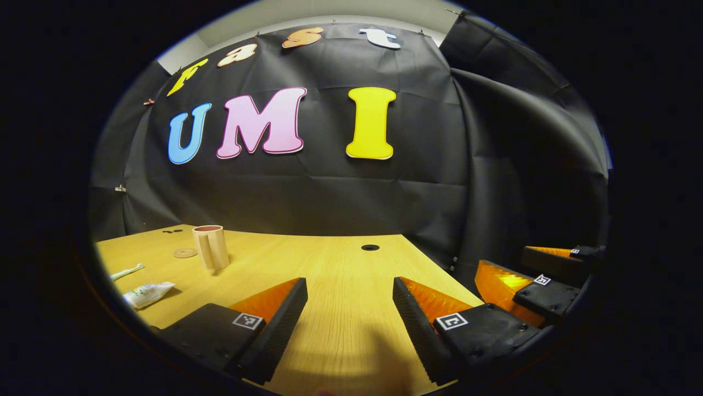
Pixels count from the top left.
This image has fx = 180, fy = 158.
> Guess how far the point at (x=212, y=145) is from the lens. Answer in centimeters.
53.4 cm
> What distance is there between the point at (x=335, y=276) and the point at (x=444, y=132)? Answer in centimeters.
65.9 cm
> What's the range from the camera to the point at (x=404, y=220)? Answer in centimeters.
63.0 cm
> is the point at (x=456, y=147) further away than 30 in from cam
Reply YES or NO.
NO
